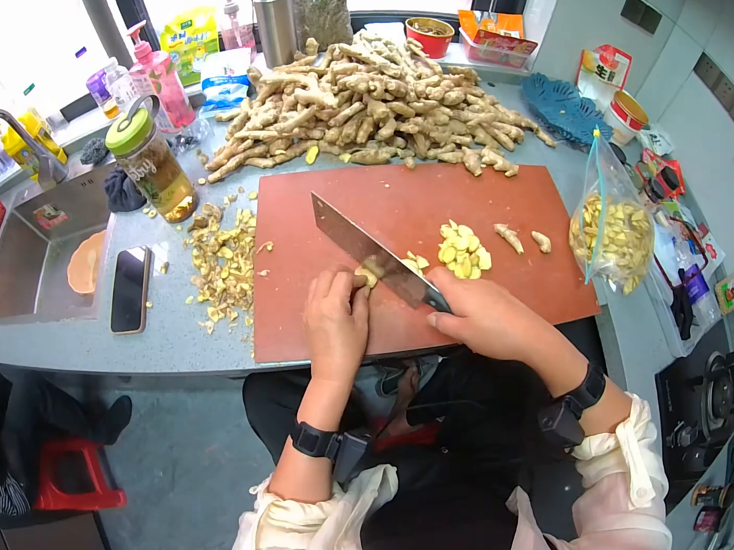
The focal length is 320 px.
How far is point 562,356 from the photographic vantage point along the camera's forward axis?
0.26 metres

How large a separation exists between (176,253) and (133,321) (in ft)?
0.43

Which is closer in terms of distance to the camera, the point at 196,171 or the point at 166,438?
the point at 196,171

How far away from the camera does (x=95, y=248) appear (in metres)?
0.63

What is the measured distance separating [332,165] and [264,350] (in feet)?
1.08

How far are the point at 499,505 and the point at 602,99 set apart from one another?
0.96 m

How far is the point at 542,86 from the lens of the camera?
64.6cm

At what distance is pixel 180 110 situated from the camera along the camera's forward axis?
20.61 inches

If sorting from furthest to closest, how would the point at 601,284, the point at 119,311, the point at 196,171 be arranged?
the point at 196,171
the point at 601,284
the point at 119,311

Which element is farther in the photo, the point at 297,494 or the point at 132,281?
the point at 132,281

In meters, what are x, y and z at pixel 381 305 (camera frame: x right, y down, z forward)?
(0.020, 0.041, 0.421)

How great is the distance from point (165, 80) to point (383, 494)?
835 mm

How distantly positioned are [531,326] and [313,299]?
0.772ft

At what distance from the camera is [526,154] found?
0.56 m

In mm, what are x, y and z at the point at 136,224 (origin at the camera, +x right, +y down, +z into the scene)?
(-418, -91, 468)

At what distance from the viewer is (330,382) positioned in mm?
350

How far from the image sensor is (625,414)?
236 mm

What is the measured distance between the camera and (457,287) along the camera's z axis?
305 millimetres

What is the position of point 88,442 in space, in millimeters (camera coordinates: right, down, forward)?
(-1228, 763, 865)

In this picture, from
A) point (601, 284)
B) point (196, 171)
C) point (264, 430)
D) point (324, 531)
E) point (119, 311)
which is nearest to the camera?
point (324, 531)

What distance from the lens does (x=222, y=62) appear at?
55.4 cm

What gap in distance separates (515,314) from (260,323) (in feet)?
1.01

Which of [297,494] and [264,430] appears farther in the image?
[264,430]
